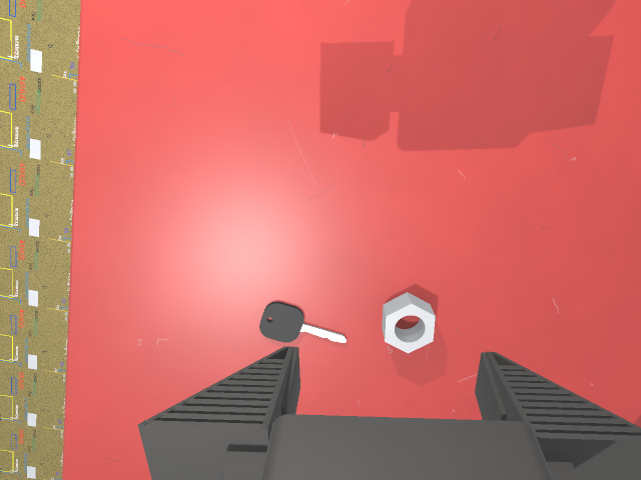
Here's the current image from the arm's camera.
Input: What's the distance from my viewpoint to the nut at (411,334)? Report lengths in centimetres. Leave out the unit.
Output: 31.5
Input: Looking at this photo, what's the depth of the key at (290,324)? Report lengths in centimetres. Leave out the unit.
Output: 31.9
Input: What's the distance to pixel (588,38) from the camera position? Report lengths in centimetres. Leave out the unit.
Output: 25.9
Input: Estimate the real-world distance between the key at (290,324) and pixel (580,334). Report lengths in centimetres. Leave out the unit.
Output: 20.4
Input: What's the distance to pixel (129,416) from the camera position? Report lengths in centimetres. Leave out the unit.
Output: 34.8
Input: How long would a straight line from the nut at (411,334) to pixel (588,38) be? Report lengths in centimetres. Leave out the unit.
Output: 20.8
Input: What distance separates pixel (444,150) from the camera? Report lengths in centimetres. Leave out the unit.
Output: 28.1
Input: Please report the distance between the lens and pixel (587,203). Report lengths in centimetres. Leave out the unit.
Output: 29.1
